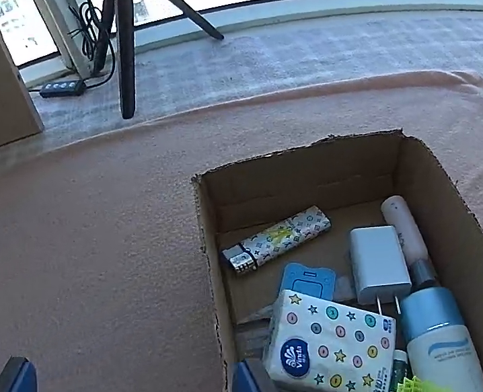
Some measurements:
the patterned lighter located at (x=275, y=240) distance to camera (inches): 11.5
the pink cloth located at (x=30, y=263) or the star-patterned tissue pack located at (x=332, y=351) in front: star-patterned tissue pack
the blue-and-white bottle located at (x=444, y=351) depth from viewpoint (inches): 8.3
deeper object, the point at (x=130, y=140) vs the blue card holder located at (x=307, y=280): point at (x=130, y=140)
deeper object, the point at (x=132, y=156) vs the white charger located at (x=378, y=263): point at (x=132, y=156)
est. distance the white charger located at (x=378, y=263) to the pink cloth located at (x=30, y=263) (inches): 11.0
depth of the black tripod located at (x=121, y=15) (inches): 16.2
